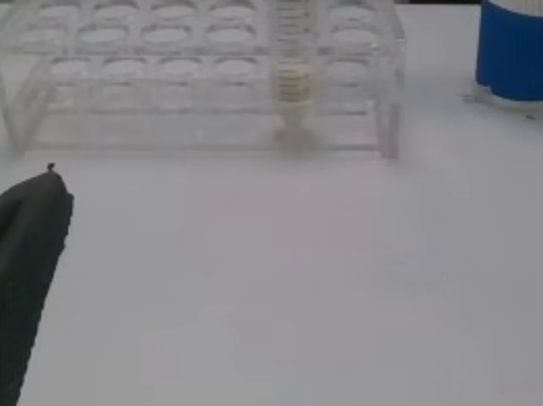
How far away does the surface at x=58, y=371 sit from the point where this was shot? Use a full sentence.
The surface at x=58, y=371 sits 28.5 cm from the camera.

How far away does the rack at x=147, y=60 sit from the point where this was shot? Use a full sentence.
The rack at x=147, y=60 sits 40.0 cm from the camera.

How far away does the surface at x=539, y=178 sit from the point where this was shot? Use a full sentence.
The surface at x=539, y=178 sits 39.8 cm from the camera.

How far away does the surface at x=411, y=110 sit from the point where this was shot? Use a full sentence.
The surface at x=411, y=110 sits 46.3 cm from the camera.

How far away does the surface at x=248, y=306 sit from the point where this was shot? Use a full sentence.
The surface at x=248, y=306 sits 31.6 cm from the camera.

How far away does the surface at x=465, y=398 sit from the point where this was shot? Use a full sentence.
The surface at x=465, y=398 sits 27.4 cm from the camera.

